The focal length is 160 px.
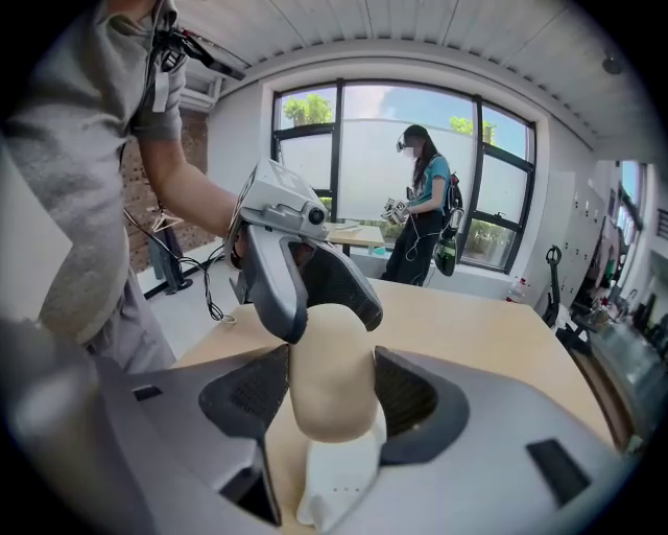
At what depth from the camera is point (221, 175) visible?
1853 mm

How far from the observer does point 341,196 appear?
1887 mm

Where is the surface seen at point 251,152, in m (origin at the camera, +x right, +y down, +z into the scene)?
(-1.050, -1.510, 1.611)

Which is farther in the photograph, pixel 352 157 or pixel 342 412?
pixel 352 157

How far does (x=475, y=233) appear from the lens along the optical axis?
62.46 inches

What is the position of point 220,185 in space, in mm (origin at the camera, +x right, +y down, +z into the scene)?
(-1705, -1282, 1932)

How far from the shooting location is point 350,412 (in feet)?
0.231

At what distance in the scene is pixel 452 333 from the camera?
304 millimetres

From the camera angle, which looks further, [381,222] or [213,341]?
[381,222]

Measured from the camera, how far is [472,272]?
60.52 inches

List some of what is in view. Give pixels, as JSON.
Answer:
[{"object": "person", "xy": [423, 200]}]

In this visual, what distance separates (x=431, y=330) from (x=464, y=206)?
2011mm

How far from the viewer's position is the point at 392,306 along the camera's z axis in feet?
1.327

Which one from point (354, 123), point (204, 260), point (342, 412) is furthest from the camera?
point (204, 260)

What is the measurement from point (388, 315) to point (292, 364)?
0.337 metres

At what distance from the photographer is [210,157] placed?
1.773 meters

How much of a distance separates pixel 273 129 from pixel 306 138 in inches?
19.75

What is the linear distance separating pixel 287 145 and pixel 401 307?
2392 mm
